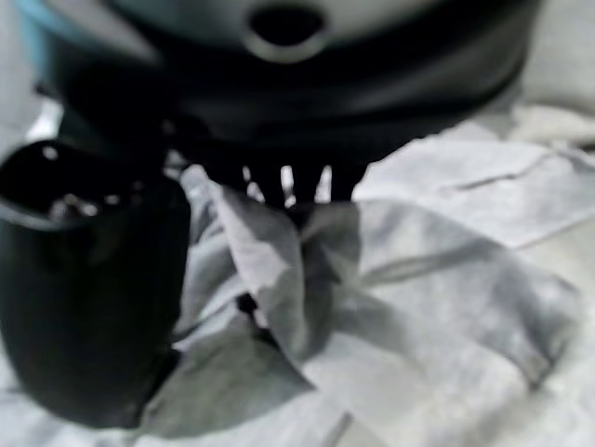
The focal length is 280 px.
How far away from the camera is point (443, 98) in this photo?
0.178 ft

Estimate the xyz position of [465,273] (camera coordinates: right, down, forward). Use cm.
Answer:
(6.7, 1.6, 11.2)

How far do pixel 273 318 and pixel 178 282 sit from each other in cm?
3.9

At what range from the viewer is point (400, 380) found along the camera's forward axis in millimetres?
96

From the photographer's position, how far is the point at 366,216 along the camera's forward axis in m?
0.138

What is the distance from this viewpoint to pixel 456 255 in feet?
0.389

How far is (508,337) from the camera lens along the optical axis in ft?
0.314

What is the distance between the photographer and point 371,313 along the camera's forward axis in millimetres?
106

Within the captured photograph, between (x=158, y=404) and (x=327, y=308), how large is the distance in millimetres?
67

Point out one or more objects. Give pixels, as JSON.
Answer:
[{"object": "garment", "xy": [438, 306]}]

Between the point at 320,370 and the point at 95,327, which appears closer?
the point at 95,327

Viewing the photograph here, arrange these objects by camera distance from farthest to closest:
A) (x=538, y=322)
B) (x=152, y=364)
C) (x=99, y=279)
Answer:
(x=538, y=322) > (x=152, y=364) > (x=99, y=279)

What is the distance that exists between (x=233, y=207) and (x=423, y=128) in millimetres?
81

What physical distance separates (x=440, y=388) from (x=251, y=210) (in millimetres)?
96

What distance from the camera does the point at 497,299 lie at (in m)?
0.104

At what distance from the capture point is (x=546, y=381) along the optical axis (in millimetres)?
86

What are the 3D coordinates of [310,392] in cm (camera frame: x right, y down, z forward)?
(0.5, 5.5, 9.8)

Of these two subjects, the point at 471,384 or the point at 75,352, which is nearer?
the point at 75,352
